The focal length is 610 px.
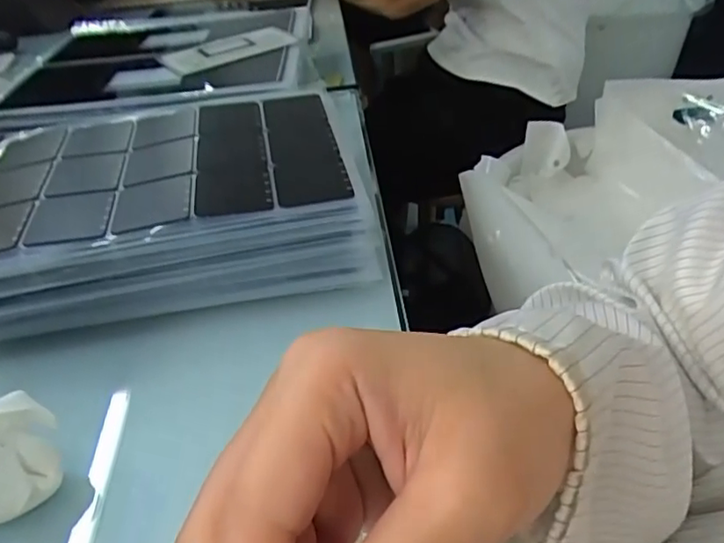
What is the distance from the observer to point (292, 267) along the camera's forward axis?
1.278 ft

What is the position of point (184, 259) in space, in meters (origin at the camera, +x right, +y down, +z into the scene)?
(-0.112, -0.007, 0.379)

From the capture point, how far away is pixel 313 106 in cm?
50.9

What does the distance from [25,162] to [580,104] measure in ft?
3.157

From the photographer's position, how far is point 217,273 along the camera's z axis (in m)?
0.384

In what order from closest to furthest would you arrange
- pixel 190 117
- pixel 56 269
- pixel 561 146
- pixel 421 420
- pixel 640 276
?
pixel 421 420
pixel 640 276
pixel 56 269
pixel 190 117
pixel 561 146

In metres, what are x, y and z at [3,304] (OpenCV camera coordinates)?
(-0.224, 0.021, 0.375)

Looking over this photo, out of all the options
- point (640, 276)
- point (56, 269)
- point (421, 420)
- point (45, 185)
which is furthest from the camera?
point (45, 185)

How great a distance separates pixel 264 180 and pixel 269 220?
50mm

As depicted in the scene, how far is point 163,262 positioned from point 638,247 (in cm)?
27.9

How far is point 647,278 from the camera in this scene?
0.334m

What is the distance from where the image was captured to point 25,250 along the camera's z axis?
14.59 inches

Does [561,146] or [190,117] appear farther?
[561,146]

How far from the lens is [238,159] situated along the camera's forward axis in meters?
0.440

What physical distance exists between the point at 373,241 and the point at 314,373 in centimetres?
25.9

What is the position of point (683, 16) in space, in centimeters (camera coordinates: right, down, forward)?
(90.5, -72.0, 172.0)

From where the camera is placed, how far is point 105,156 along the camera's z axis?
1.508 ft

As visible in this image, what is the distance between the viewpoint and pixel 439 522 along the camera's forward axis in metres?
0.127

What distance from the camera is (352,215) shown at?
0.385 meters

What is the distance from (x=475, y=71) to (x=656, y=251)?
844 millimetres

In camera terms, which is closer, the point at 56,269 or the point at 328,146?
the point at 56,269

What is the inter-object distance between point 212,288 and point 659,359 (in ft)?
0.850

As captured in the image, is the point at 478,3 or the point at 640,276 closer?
the point at 640,276
